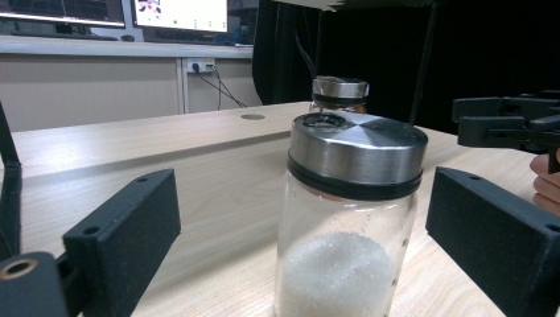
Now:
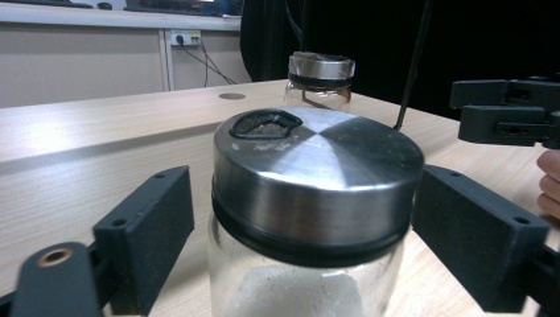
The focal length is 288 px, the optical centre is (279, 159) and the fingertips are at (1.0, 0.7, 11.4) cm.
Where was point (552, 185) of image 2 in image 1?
[543, 185]
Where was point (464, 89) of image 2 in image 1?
[463, 105]
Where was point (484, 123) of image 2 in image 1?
[477, 130]
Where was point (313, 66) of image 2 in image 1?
[334, 87]
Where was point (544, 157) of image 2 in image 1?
[535, 162]
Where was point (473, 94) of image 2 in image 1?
[471, 109]
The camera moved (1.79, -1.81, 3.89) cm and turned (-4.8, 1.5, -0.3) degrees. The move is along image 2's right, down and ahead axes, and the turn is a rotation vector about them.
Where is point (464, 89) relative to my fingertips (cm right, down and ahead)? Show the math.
Match in image 1: (463, 105)
Lens distortion: small
Without the rotation = (463, 105) rotated by (4.8, -1.5, 0.3) degrees = (456, 82)
Shift in x = 456 - 464 = -8 px, too small to triangulate
Depth by eye ≈ 27.1 cm
Right of the camera ≈ 17.6 cm
Down from the camera ≈ -6.7 cm
Offset = (right, down, depth) - fingertips = (17.6, -6.7, 27.1) - (1.0, 0.7, 11.4) = (16.6, -7.4, 15.7) cm
Between the fingers? no
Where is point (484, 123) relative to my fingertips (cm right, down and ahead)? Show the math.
Match in image 1: (477, 130)
Lens distortion: small
Without the rotation = (477, 130) rotated by (4.8, -1.5, 0.3) degrees = (469, 107)
Shift in y = 107 - 123 = -16 px
Pixels from centre = 107 - 159 = -52 px
Depth = (focal length * move down - pixels from centre * move ahead) / shift = (288 * (-1.81) - (-52) * 3.89) / (-16) = (-521.28 - (-202.28)) / (-16) = -319 / (-16) = 19.9 cm
Right of the camera = (x - centre x) * depth / focal length = (484 - 279) * 19.9 / 288 = 14.2 cm
Down from the camera = (y - centre y) * depth / focal length = (123 - 159) * 19.9 / 288 = -2.5 cm
Offset = (right, down, depth) - fingertips = (14.2, -2.5, 19.9) - (1.0, 0.7, 11.4) = (13.2, -3.2, 8.5) cm
Between the fingers? no
